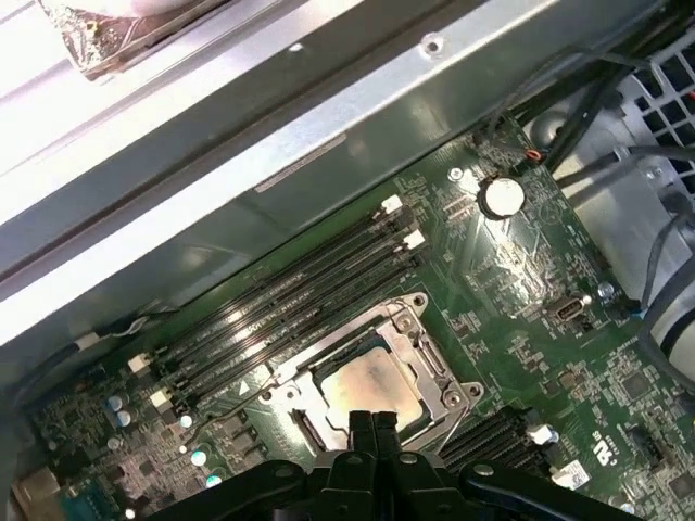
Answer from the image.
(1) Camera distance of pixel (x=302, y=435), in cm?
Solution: Pixel (x=302, y=435) has a depth from the camera of 22.2 centimeters.
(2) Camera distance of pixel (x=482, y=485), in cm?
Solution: Pixel (x=482, y=485) has a depth from the camera of 10.3 centimeters.
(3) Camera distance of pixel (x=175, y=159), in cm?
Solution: Pixel (x=175, y=159) has a depth from the camera of 7.8 centimeters.
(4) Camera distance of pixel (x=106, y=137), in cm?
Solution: Pixel (x=106, y=137) has a depth from the camera of 25.5 centimeters.
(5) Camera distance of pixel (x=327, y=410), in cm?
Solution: Pixel (x=327, y=410) has a depth from the camera of 21.9 centimeters.
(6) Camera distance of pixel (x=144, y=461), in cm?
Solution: Pixel (x=144, y=461) has a depth from the camera of 22.4 centimeters.
